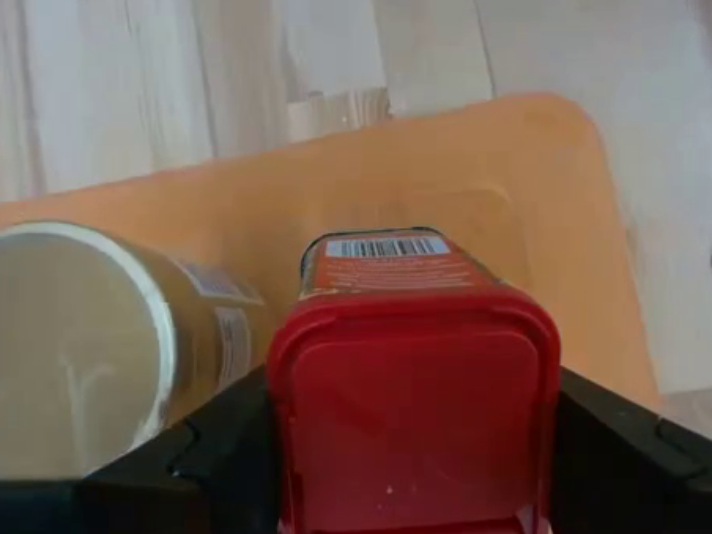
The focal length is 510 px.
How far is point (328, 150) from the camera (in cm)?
21.7
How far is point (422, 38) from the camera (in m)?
0.22
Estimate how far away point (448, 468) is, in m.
0.08
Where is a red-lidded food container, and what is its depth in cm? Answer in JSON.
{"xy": [415, 352], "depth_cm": 7.6}
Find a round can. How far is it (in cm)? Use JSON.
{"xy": [82, 336], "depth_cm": 10.4}
